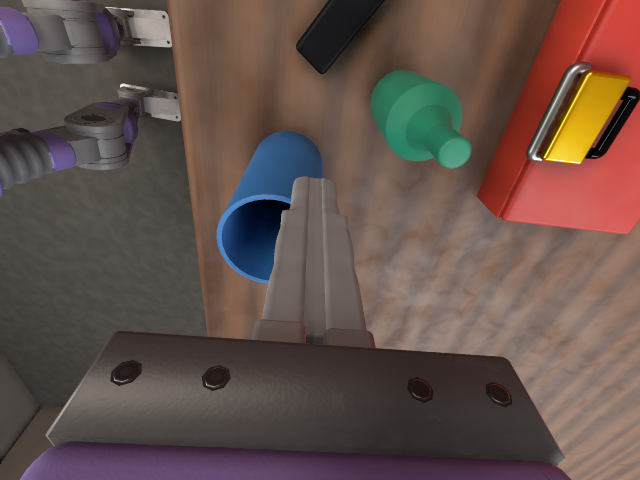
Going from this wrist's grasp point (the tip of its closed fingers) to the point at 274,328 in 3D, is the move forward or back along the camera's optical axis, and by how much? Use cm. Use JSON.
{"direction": "back", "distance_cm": 9.1}

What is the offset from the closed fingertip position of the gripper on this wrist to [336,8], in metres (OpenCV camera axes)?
(0.015, -0.139, 0.057)

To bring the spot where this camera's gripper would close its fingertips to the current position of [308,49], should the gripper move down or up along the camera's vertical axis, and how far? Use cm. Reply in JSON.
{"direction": "up", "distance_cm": 11.8}

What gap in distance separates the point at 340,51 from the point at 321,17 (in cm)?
2.5

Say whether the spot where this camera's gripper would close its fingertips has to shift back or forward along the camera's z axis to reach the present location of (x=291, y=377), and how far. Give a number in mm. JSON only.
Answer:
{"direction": "back", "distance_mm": 109}

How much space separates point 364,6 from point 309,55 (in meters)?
0.05

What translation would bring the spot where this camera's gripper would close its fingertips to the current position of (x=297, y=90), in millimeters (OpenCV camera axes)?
(-16, -100, 97)

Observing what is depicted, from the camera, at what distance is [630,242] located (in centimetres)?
35.1

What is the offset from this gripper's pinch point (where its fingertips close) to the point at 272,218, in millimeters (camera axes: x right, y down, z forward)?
(-38, 6, 107)

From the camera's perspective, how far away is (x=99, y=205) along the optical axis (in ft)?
3.92

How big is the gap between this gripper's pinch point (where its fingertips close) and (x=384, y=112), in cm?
8.2

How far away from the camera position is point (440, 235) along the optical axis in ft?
1.13

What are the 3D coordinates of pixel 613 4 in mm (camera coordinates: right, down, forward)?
(178, -143, 191)

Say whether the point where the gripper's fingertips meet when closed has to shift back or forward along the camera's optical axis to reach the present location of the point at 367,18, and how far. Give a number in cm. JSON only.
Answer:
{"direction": "forward", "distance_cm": 6.1}

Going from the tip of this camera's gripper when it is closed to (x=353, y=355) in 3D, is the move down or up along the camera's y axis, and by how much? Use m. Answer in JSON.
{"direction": "down", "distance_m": 0.048}

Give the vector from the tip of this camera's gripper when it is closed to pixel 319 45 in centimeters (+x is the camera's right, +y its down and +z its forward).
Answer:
(0.3, -12.0, 6.9)

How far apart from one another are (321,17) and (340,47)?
0.076ft

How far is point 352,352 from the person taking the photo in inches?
2.48

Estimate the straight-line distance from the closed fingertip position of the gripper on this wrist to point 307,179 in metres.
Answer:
0.01

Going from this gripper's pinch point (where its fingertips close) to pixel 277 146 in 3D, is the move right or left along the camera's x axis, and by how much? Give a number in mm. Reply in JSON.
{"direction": "left", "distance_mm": 30}
